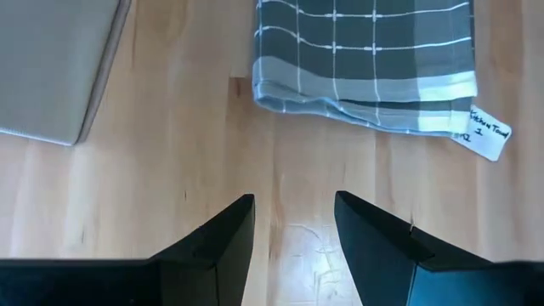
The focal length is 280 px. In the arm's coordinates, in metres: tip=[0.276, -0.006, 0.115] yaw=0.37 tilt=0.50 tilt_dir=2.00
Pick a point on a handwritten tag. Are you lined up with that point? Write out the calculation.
Handwritten tag: pixel (487, 134)
Where the gripper would land: (292, 201)
Error right in the picture ≈ 0.171 m
Error up in the picture ≈ 0.057 m
Picture right, in the arm's axes = (cos(yaw), sin(yaw)) = (cos(0.37), sin(0.37)) = (0.932, 0.362)
Picture up, in the arm's axes = (-sin(yaw), cos(yaw)) = (-0.362, 0.932)
Move = error right · picture right + error up · picture up = 0.171 · (0.932, 0.362) + 0.057 · (-0.362, 0.932) = (0.139, 0.115) m
Goal = tip + move = (0.276, -0.006) + (0.139, 0.115) = (0.415, 0.109) m
Length of the move = √(0.139² + 0.115²) = 0.180 m
Lined up (within 0.02 m)? 0.180 ≥ 0.02, so no
